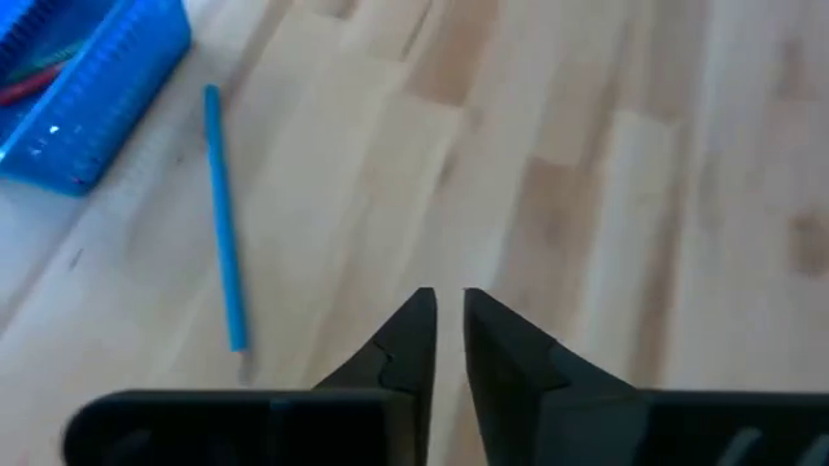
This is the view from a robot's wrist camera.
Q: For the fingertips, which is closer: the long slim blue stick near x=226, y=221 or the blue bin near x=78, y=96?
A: the long slim blue stick
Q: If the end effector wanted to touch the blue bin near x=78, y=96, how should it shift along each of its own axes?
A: 178 mm to the left, 50 mm up, 119 mm forward
